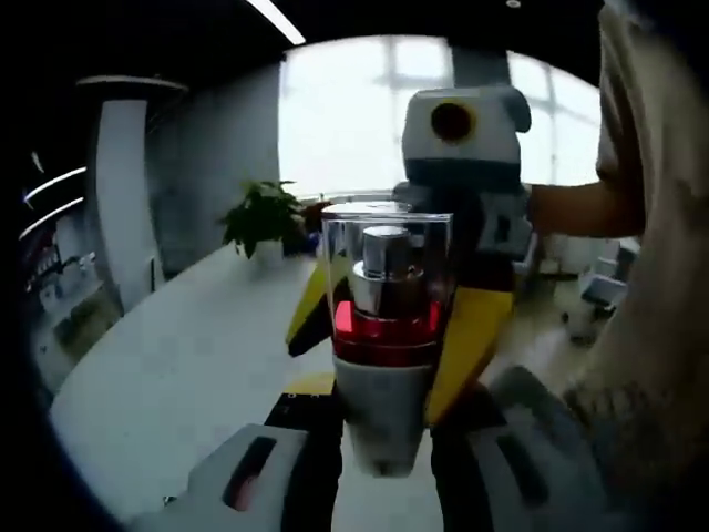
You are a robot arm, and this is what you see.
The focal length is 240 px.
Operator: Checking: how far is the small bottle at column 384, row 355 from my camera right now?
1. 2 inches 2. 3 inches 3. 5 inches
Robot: 2
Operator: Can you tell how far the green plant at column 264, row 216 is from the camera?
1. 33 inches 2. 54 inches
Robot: 1
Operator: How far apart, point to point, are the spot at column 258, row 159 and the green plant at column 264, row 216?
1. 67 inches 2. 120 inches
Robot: 1
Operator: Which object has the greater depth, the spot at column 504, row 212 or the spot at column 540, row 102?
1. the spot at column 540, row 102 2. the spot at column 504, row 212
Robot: 1
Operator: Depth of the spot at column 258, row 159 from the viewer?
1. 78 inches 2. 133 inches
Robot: 1
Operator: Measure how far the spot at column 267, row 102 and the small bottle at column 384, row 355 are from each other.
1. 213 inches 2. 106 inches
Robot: 2
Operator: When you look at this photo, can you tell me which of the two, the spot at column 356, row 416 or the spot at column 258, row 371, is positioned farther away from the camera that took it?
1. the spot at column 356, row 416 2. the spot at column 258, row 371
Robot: 2
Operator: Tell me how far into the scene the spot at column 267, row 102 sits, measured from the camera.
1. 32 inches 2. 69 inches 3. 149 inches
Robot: 2
